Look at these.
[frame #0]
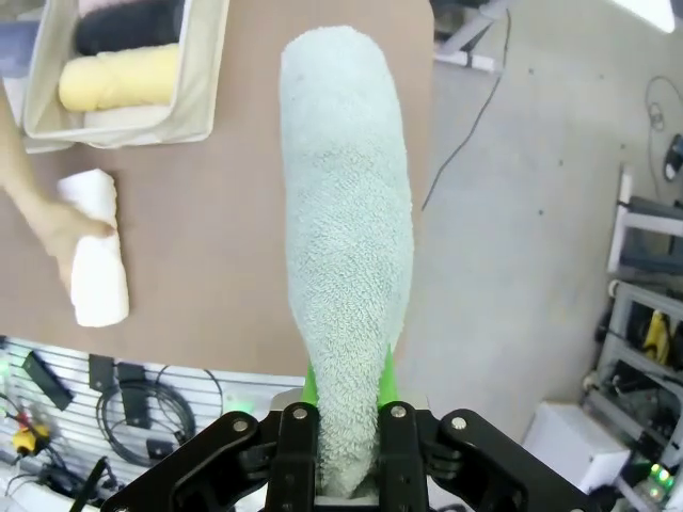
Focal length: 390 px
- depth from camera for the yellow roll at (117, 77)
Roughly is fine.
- 39 centimeters.
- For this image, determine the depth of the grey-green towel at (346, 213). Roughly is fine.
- 13 centimeters.
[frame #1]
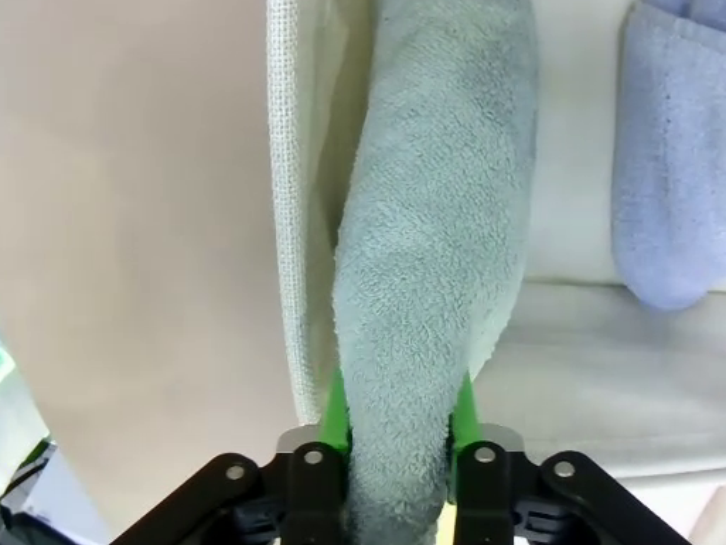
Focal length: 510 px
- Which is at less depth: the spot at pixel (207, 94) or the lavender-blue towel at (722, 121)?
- The lavender-blue towel at (722, 121).
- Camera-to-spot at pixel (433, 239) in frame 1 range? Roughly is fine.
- 13 centimeters.
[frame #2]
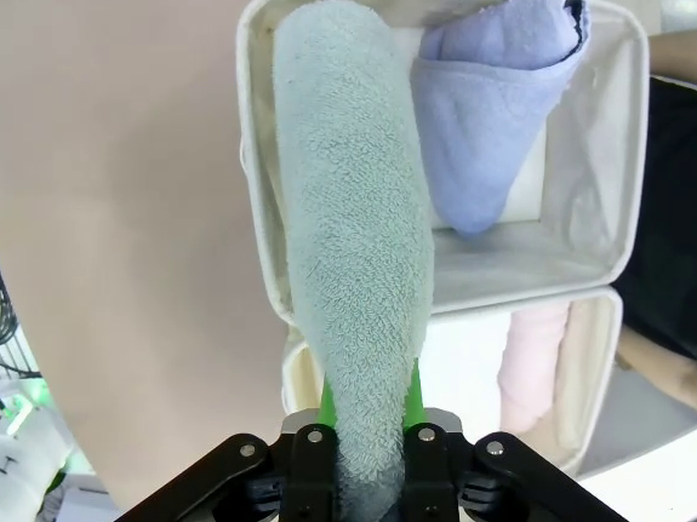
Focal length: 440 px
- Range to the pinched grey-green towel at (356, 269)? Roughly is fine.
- 13 centimeters.
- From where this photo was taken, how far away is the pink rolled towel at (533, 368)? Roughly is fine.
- 42 centimeters.
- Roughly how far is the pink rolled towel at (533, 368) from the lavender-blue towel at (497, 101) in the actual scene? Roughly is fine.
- 29 centimeters.
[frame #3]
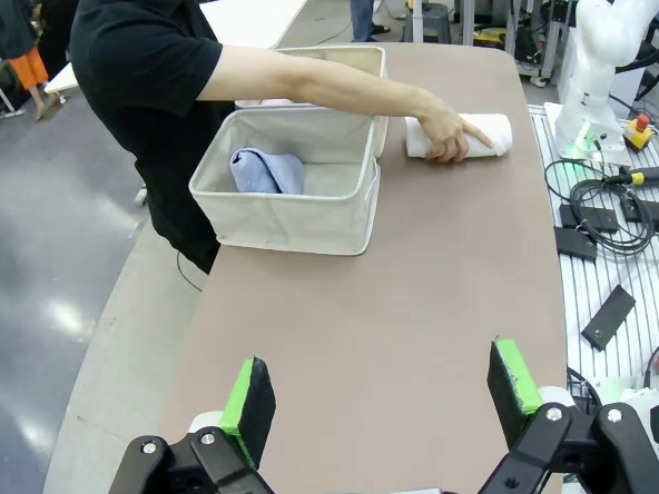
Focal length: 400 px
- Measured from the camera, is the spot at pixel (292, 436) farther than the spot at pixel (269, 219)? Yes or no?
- No.
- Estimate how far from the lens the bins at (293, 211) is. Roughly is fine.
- 31 centimeters.
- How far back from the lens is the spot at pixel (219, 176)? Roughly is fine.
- 34 centimeters.
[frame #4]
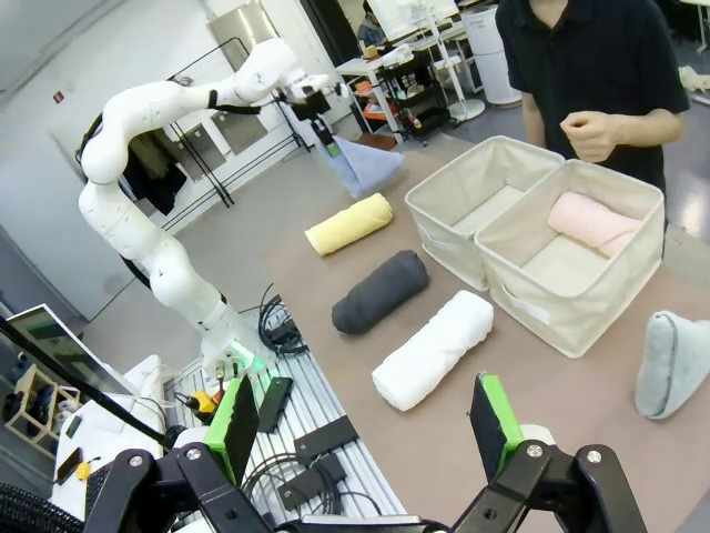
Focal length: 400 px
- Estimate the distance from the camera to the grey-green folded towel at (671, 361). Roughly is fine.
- 35 centimeters.
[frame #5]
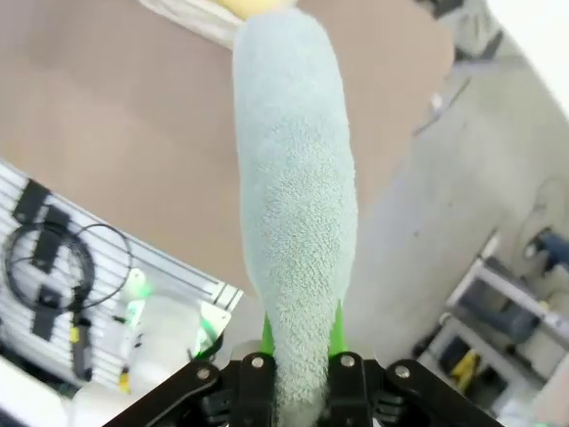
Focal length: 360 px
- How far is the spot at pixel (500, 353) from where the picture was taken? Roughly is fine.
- 144 centimeters.
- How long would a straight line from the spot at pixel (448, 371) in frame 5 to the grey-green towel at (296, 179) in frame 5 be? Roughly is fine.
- 202 centimeters.
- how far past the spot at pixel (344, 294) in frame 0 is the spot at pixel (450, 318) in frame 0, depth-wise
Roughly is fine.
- 147 centimeters.
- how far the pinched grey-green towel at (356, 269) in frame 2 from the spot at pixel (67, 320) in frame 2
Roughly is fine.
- 44 centimeters.
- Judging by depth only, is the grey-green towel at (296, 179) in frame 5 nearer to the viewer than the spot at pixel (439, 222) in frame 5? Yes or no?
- Yes.
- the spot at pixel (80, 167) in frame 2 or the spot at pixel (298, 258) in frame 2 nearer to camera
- The spot at pixel (298, 258) in frame 2.
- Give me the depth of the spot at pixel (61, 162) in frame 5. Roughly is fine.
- 49 centimeters.
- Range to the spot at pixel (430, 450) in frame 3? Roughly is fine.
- 24 centimeters.
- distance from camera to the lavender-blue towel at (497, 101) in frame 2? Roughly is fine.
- 25 centimeters.
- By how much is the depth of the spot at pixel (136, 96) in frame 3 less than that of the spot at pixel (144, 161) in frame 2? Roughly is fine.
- 10 centimeters.
